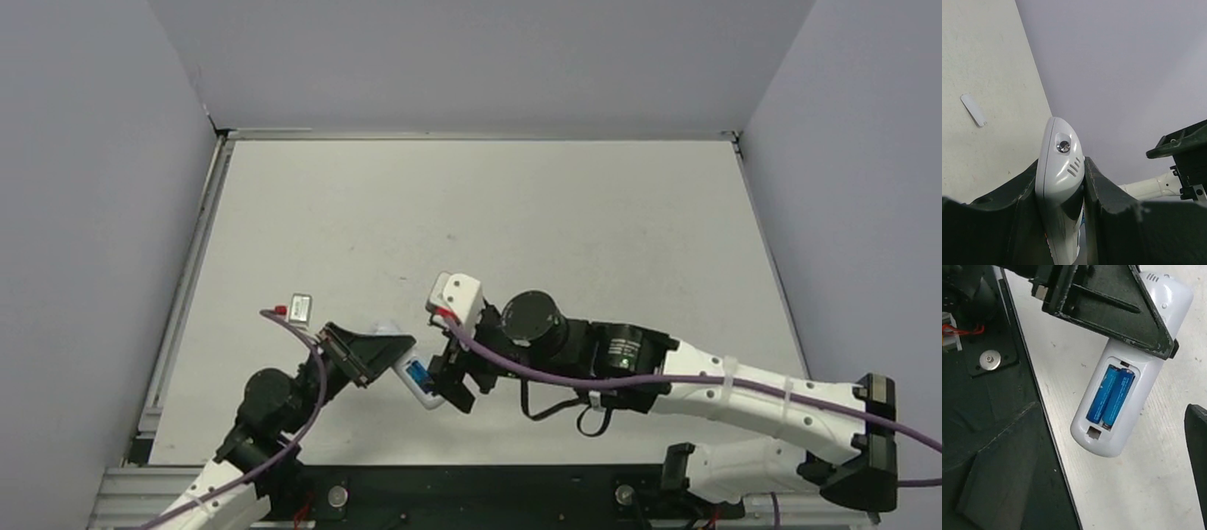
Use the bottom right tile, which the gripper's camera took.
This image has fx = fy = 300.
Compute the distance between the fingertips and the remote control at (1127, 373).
Around 7.4 cm to the remote control at (1127, 373).
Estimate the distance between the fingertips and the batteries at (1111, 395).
I'd put it at 7.6 cm.
